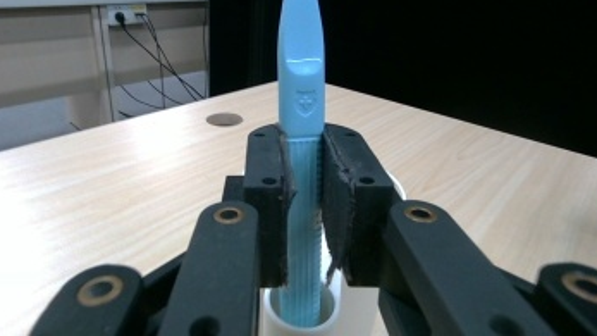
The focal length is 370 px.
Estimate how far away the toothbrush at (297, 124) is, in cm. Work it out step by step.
Actual size: about 1.1 cm
Endpoints: (279, 124), (322, 124)
Apparent size = 322 - 279 = 43 px
Depth = focal length * actual size / apparent size = 370 * 1.1 / 43 = 9.5 cm
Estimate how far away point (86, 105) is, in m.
1.43
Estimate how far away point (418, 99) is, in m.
0.90
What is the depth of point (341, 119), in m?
0.51
